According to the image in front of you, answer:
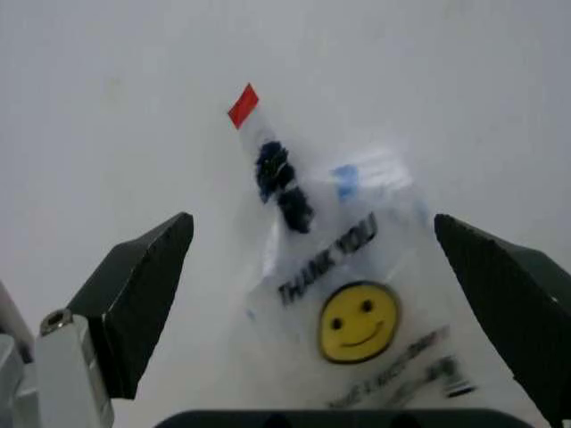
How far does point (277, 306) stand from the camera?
44.0cm

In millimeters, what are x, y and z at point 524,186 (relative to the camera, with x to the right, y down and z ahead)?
(287, -26, 339)

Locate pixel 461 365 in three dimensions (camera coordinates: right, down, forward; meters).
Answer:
(0.237, 0.148, 0.378)

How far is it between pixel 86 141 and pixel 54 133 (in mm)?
83

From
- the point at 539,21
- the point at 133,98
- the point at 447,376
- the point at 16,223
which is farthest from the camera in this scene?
the point at 16,223

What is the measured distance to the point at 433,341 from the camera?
15.08 inches

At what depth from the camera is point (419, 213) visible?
35.5 centimetres

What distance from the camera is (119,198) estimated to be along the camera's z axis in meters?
0.555

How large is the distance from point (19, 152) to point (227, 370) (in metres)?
0.565

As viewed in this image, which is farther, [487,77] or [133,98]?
[133,98]

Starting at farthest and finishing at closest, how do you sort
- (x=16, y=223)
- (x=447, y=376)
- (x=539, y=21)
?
(x=16, y=223) > (x=447, y=376) > (x=539, y=21)

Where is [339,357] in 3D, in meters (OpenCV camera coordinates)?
(0.086, 0.158, 0.433)

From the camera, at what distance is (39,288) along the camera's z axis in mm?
703

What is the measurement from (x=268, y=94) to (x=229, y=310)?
291mm

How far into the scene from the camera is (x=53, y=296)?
695 mm

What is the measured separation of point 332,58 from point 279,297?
0.263 meters

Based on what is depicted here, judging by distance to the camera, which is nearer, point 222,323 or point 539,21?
point 539,21

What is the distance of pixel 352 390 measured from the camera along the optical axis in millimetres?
436

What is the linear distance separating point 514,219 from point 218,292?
0.448m

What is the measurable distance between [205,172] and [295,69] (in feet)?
0.637

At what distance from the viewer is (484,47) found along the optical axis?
325 millimetres

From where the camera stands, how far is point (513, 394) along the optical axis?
36.6cm

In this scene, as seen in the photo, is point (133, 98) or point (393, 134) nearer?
point (393, 134)
